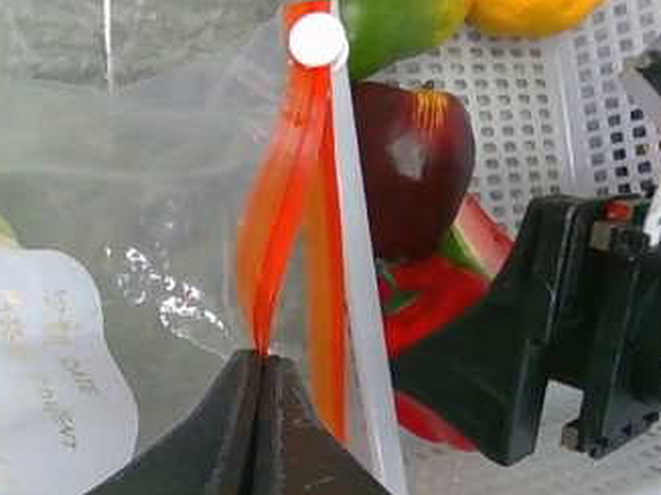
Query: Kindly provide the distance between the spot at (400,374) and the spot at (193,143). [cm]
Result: roughly 15.2 centimetres
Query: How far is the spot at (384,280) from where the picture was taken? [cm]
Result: roughly 38.9 centimetres
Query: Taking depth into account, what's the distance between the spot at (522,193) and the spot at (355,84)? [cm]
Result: roughly 14.8 centimetres
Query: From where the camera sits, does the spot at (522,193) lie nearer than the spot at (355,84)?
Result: no
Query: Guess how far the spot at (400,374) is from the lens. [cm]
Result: roughly 34.9 centimetres
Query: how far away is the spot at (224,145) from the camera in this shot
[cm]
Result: roughly 40.0 centimetres
